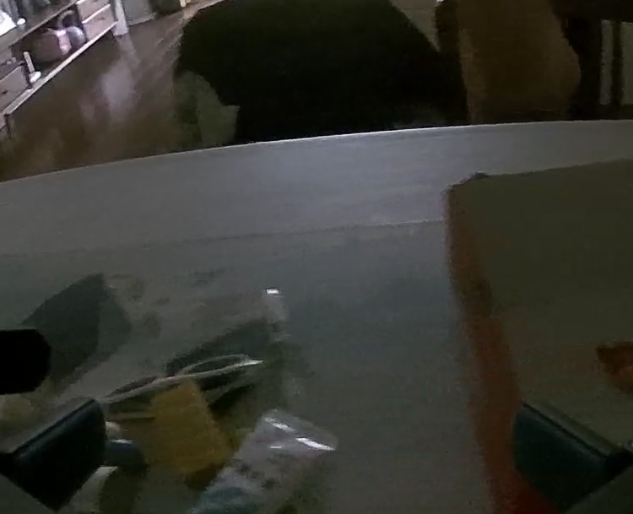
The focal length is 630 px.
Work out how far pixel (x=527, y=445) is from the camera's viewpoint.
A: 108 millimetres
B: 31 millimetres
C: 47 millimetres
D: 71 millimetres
A
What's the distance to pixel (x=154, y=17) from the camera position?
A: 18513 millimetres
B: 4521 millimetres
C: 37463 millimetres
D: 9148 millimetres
B
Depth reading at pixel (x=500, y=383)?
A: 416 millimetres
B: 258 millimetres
B
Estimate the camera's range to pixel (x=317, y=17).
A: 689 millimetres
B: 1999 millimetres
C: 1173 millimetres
C
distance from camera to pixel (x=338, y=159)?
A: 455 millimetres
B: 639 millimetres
B
